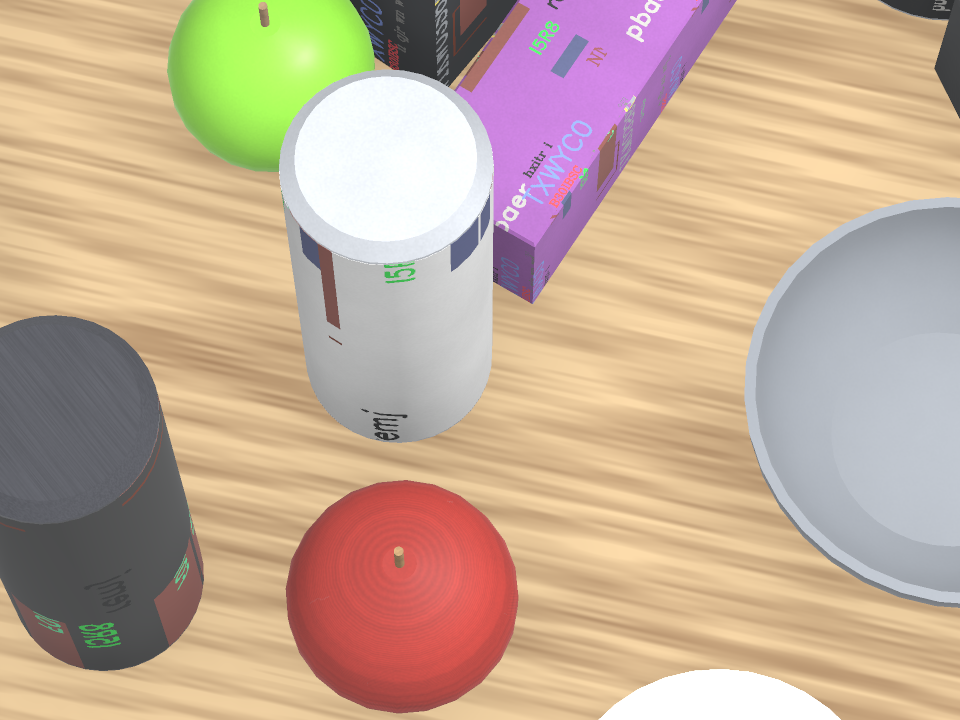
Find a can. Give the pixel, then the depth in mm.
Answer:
(391, 251), 738 mm

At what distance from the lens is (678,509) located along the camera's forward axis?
853 mm

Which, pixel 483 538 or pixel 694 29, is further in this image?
pixel 694 29

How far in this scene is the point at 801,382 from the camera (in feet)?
2.803

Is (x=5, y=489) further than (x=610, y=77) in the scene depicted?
No

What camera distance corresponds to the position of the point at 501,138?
2.787 ft

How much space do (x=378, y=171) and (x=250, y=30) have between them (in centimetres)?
12.0

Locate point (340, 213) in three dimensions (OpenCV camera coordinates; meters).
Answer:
(-0.034, -0.036, 0.739)

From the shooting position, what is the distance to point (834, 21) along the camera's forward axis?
0.910 m

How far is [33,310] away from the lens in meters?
0.875

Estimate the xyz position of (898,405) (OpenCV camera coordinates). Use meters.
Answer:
(0.119, 0.013, 0.860)

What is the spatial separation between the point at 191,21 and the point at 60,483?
0.191 meters

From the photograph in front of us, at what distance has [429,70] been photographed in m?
0.886

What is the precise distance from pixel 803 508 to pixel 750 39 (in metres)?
0.157

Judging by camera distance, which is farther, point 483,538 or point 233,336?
point 233,336

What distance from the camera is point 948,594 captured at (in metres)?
0.804

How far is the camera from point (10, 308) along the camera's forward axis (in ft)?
2.873

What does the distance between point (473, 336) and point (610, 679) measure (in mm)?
104
